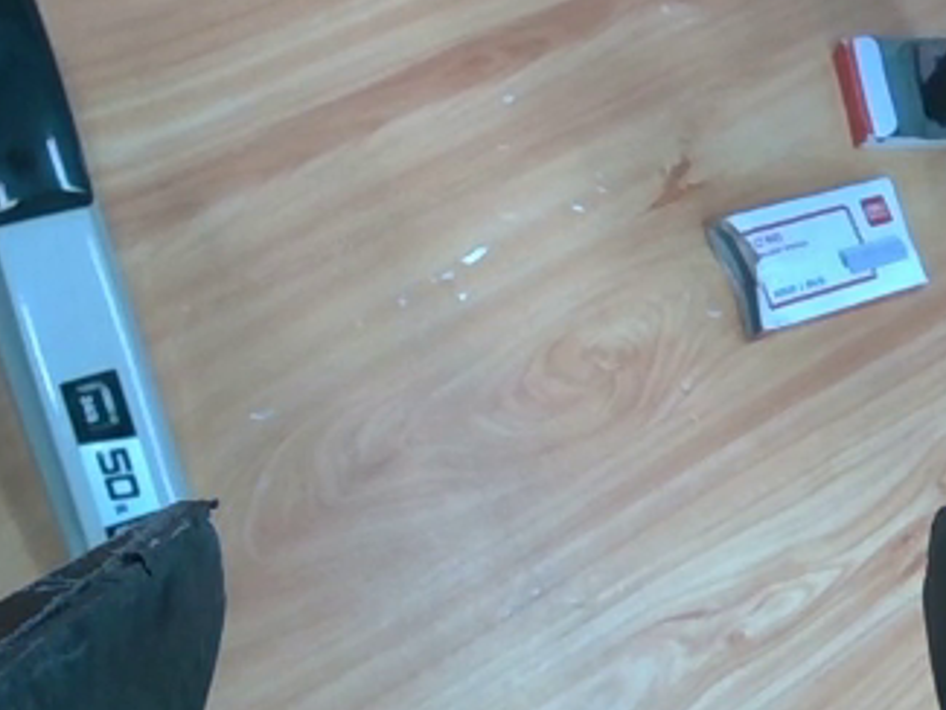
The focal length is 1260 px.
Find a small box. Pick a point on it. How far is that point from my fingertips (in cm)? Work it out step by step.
Where the fingertips would meet: pixel (569, 532), depth ≈ 14.9 cm
Small box: pixel (819, 254), depth ≈ 40.3 cm
Ahead = object depth − fingertip depth = 40.3 − 14.9 = 25.4 cm
Right of the fingertips ≈ 7.7 cm
Down from the fingertips ≈ -5.9 cm
Total distance = √(ahead² + right² + down²) = √(25.4² + 7.7² + (-5.9)²) = 27.2 cm
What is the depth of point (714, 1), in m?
0.429
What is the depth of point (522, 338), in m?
0.372
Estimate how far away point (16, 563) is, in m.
0.309
